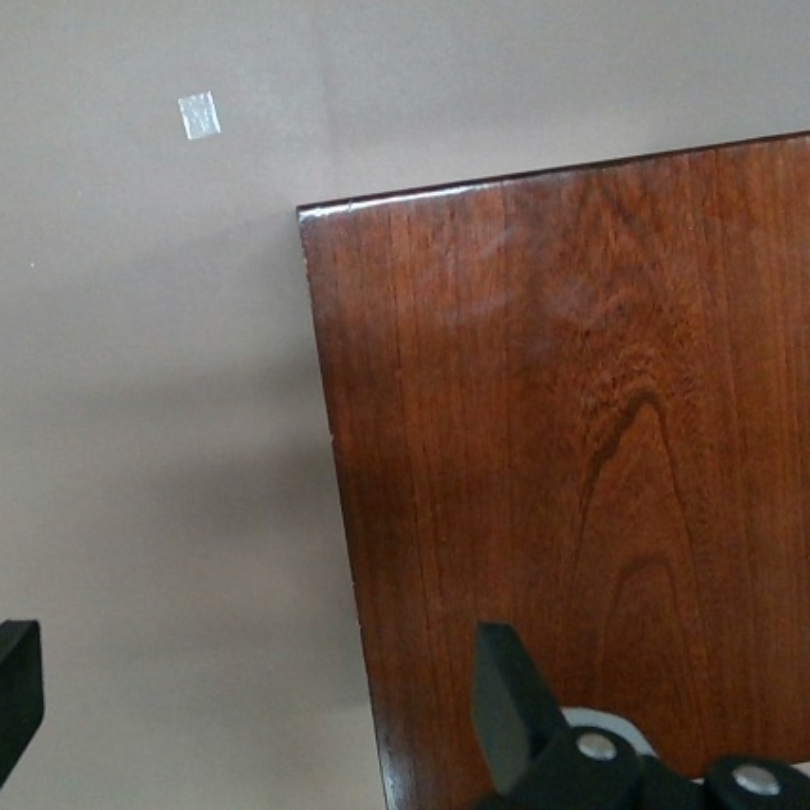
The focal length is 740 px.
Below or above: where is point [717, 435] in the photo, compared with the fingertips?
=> Above.
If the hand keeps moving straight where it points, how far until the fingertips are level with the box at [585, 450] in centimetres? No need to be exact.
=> Around 20 cm.
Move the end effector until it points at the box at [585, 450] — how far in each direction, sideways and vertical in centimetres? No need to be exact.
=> Right: 15 cm, up: 0 cm.
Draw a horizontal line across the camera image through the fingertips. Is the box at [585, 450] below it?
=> No.
